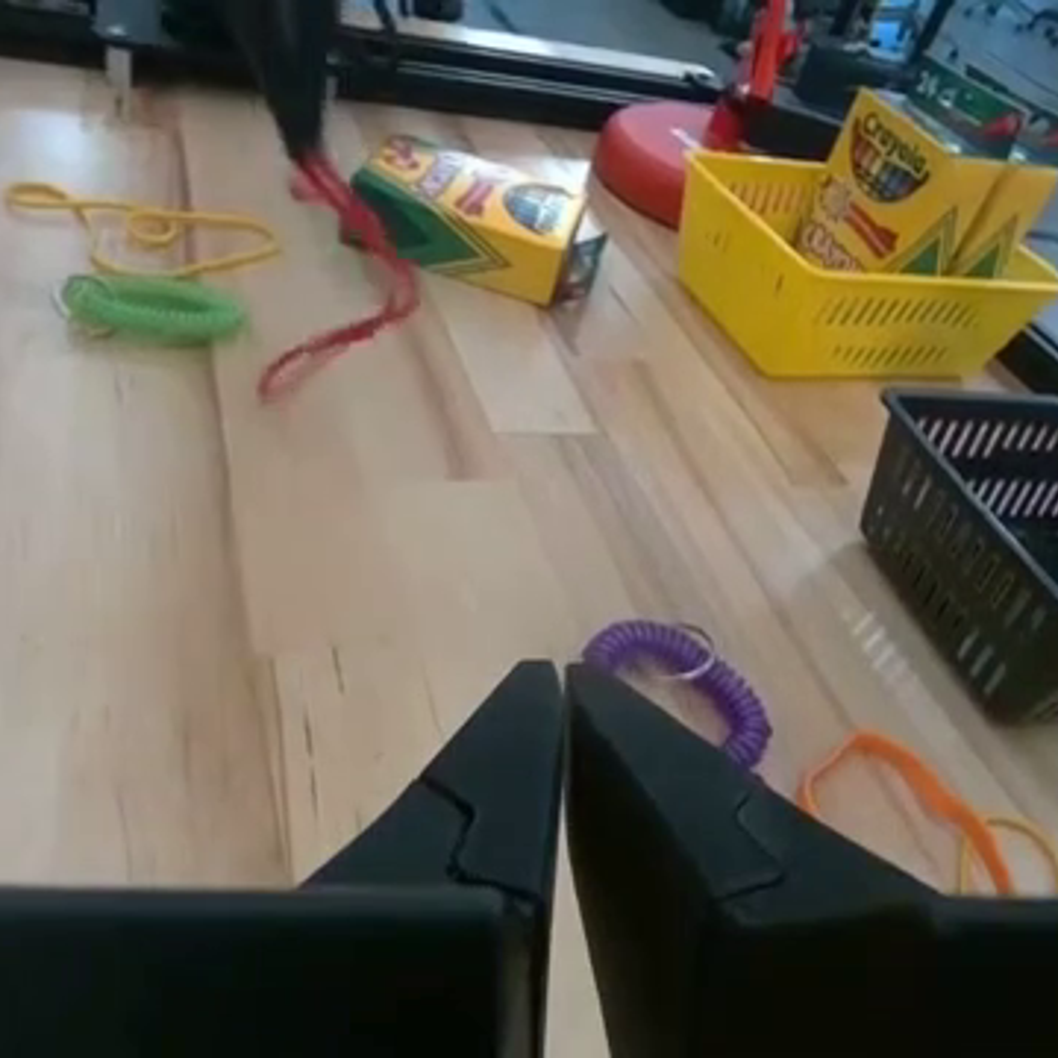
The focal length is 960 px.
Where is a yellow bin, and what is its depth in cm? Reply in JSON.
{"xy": [821, 324], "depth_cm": 39.1}
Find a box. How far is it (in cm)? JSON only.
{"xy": [486, 224], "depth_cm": 40.0}
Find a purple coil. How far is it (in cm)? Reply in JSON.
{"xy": [630, 642], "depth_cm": 26.8}
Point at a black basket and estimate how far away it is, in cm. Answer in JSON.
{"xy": [997, 465], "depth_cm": 34.2}
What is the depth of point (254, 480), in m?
0.292
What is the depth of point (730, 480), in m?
0.350
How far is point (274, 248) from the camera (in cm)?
39.9
